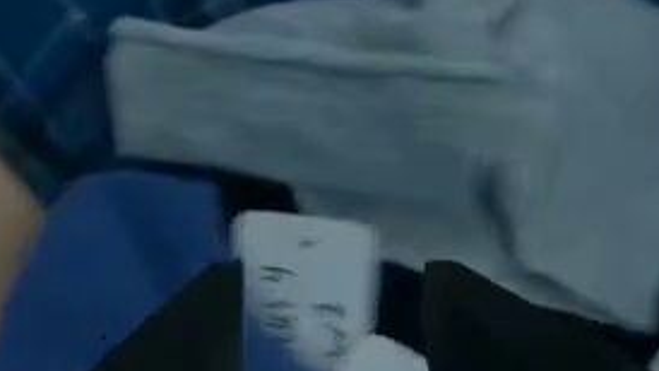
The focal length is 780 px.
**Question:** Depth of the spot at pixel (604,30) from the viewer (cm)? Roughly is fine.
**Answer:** It's 22 cm away.

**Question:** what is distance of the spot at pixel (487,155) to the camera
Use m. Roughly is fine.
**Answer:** The spot at pixel (487,155) sits about 0.20 m away.

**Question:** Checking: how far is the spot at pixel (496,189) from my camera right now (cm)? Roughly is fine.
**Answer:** 20 cm or so.

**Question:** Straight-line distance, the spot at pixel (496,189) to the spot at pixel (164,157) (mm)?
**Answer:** approx 85 mm

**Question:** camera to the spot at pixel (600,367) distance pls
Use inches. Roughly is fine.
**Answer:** About 3 in from the camera.

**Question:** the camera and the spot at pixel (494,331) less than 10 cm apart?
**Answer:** Yes

